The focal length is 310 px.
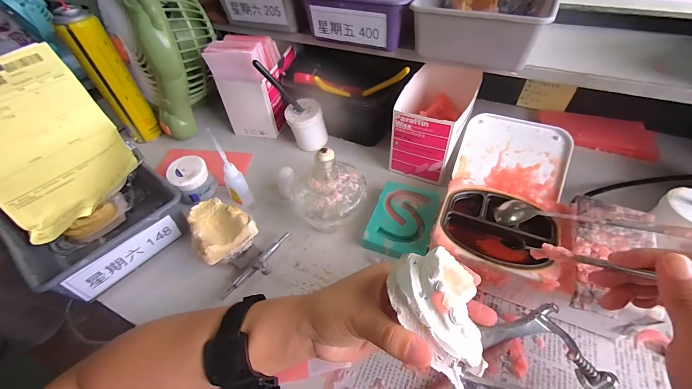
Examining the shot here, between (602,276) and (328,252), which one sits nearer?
(602,276)

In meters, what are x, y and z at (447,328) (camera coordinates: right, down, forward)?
(0.062, 0.081, 0.187)

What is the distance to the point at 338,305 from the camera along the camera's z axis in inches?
8.83

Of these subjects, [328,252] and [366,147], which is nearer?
[328,252]

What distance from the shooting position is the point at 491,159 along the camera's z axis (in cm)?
40.0

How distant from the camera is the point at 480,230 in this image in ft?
1.103

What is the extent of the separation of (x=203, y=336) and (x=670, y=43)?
2.067ft

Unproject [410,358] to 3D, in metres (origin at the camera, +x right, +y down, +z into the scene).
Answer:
(0.038, 0.097, 0.183)

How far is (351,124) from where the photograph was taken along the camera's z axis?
495 millimetres

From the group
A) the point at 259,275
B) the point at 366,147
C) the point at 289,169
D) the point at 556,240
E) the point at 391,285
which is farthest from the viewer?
the point at 366,147

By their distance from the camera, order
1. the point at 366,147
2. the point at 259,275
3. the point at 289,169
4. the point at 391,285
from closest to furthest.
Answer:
the point at 391,285 → the point at 259,275 → the point at 289,169 → the point at 366,147

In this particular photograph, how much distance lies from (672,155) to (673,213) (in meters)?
0.207

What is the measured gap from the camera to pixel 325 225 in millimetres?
395

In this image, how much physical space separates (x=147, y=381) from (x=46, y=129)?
335mm

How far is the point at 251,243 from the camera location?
371 mm

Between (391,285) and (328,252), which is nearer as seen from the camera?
(391,285)

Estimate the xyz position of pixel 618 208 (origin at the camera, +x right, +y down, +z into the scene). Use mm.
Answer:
(274, 14, 309)

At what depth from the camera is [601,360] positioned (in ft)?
0.929

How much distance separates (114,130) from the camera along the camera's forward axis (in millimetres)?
426

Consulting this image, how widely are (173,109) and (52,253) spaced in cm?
25.4

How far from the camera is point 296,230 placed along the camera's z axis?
1.306 ft

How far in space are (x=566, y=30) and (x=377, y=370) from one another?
51.6 cm

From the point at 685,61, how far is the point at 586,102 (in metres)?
0.144
